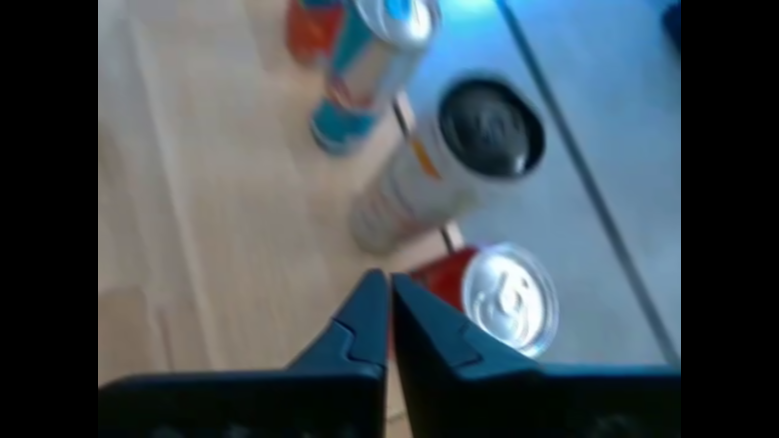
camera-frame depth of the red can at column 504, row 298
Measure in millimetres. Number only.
194

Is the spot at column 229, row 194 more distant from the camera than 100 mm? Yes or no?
Yes.

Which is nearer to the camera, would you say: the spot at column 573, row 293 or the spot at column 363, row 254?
spot at column 363, row 254

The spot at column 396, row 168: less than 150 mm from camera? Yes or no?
No.

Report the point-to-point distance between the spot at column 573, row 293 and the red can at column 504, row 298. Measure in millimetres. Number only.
1452

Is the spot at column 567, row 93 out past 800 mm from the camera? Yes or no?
Yes.

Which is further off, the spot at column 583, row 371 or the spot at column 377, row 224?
spot at column 377, row 224

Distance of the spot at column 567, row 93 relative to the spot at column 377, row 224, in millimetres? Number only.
1847

